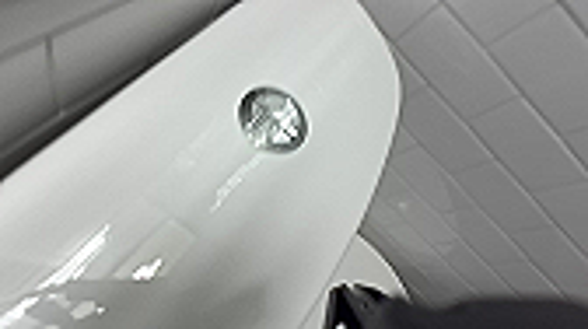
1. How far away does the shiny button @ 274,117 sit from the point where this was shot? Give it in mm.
Approx. 243 millimeters
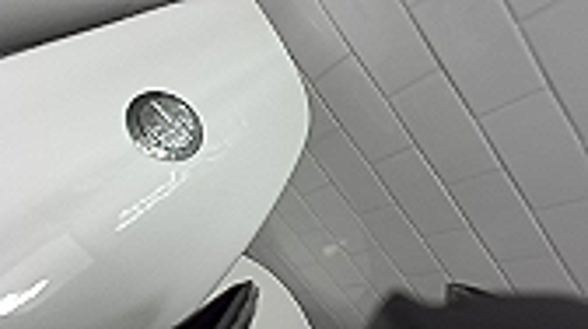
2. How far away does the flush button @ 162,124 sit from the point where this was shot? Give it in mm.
Approx. 234 millimeters
